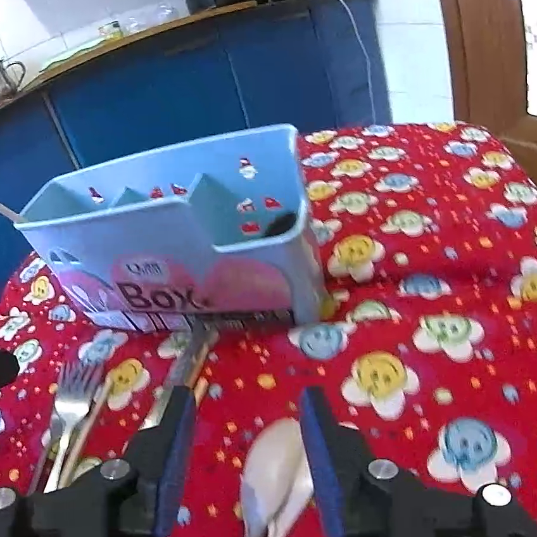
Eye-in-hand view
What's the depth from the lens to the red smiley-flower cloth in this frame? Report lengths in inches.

Approximately 7.4 inches.

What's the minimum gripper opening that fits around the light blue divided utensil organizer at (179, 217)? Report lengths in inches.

Approximately 4.3 inches.

